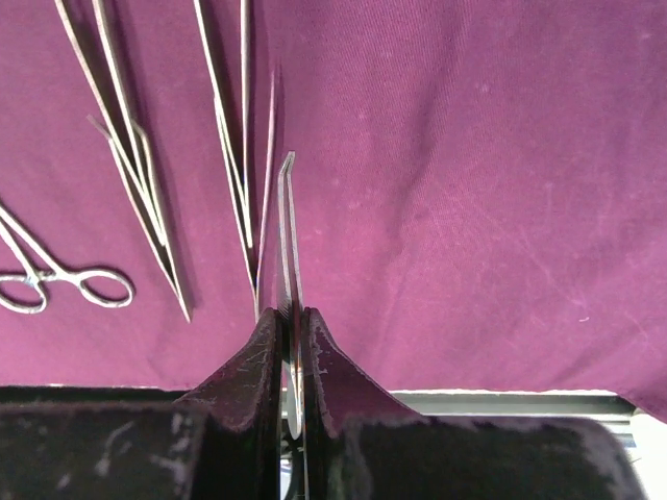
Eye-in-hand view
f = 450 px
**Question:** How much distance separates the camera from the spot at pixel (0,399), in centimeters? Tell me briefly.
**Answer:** The depth of the spot at pixel (0,399) is 30.4 cm.

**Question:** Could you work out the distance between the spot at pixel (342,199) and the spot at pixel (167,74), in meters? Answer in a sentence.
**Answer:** The real-world distance between the spot at pixel (342,199) and the spot at pixel (167,74) is approximately 0.074 m.

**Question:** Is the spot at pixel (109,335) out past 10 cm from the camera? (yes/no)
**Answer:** yes

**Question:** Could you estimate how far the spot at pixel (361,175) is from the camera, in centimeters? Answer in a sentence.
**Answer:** Relative to the camera, the spot at pixel (361,175) sits at a depth of 16.3 cm.

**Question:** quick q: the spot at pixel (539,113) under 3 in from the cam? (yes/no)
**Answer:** no

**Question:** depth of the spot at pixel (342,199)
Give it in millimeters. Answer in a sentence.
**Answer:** Along the camera's viewing axis, the spot at pixel (342,199) is 171 mm out.

